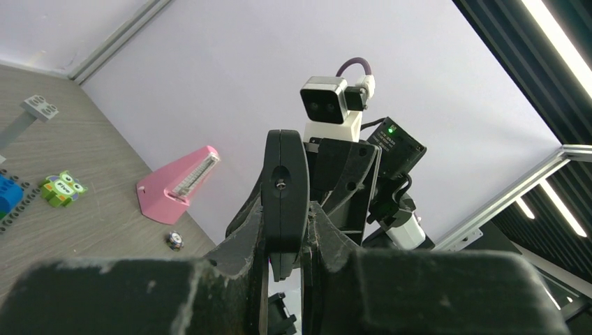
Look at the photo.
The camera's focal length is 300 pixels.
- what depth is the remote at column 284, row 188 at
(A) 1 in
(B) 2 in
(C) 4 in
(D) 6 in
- (C) 4 in
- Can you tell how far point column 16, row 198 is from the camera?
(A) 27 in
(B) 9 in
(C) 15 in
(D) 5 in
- (C) 15 in
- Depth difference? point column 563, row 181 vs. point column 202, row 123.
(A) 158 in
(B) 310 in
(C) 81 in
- (C) 81 in
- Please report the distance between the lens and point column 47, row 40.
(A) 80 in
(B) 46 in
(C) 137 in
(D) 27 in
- (D) 27 in
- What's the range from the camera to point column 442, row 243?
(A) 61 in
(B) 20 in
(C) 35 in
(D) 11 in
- (C) 35 in
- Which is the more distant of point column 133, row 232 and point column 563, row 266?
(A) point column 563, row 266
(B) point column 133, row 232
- (A) point column 563, row 266
